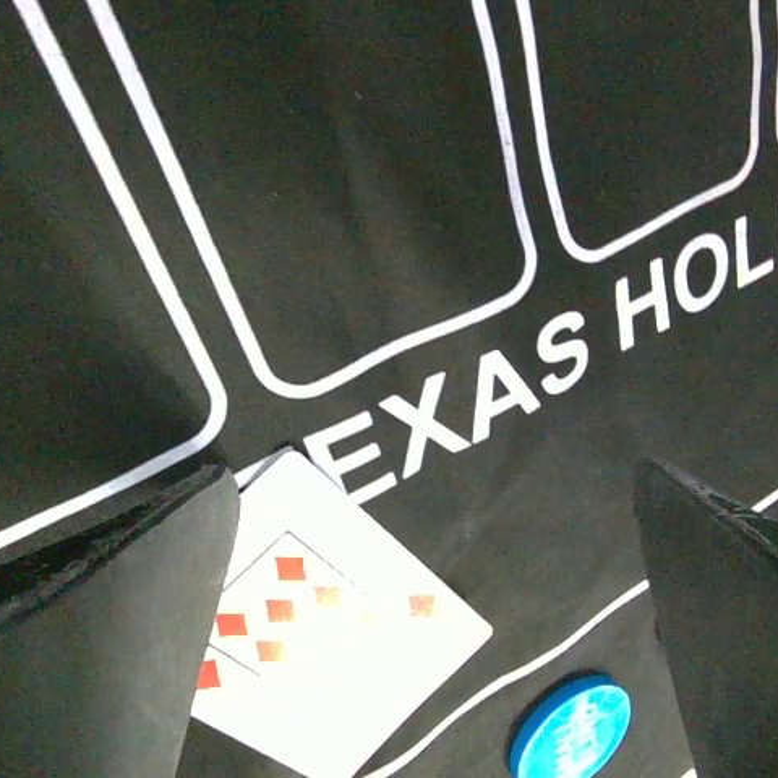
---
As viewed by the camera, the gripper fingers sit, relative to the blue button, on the left.
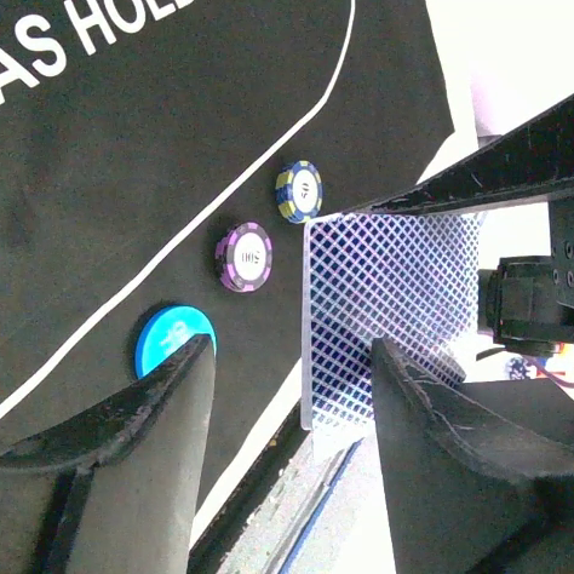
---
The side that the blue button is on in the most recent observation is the left.
